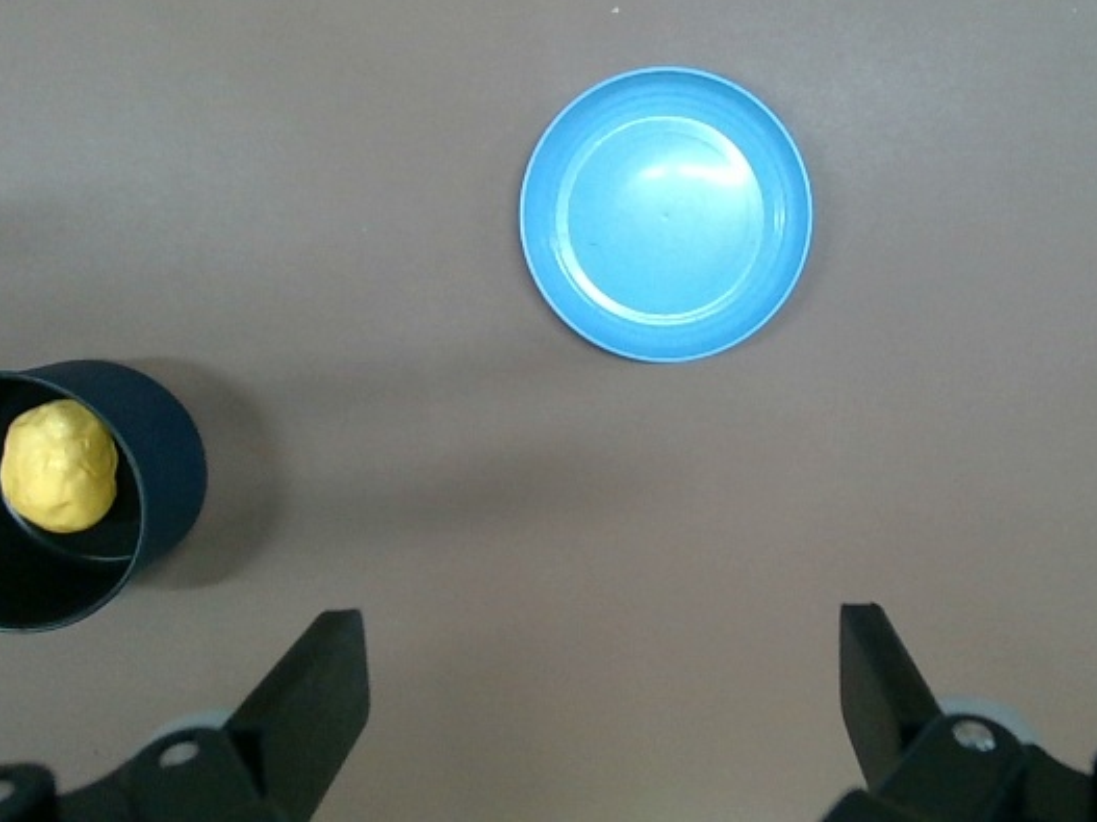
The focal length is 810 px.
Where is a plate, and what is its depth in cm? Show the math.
Position in the image: (667, 198)
Edges: (666, 67), (666, 361)
Size in the image = 361 - 67 = 294 px
Actual size ≈ 19.9 cm
Depth = focal length * actual size / size in the image = 810 * 19.9 / 294 = 54.8 cm
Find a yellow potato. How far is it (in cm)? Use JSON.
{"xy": [57, 469], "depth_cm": 53.5}
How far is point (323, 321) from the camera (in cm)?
57.2
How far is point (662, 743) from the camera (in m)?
0.615
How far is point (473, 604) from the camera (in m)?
0.600
